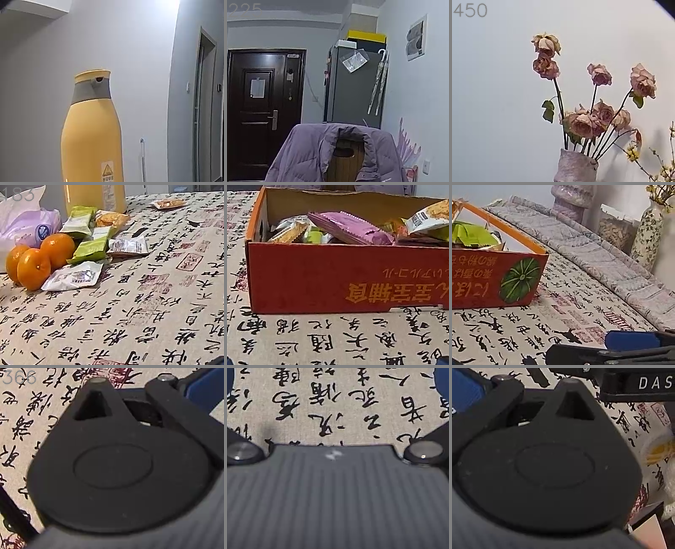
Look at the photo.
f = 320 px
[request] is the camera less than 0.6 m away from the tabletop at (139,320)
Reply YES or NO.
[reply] YES.
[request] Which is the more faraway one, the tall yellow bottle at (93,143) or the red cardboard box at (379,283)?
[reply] tall yellow bottle
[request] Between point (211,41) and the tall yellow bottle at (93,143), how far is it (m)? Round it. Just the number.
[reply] 3.71
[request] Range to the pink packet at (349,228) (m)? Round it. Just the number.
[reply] 0.31
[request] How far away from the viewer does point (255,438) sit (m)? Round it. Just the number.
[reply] 0.16
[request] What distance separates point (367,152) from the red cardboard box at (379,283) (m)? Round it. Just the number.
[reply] 1.04
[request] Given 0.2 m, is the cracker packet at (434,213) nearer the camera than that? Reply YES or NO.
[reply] NO.
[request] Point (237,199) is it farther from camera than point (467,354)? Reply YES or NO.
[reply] YES.
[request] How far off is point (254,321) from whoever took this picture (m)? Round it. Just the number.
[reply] 0.27
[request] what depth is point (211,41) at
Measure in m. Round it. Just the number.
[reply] 2.77
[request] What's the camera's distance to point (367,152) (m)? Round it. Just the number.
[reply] 1.18
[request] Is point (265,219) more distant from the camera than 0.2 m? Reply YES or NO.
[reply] YES.
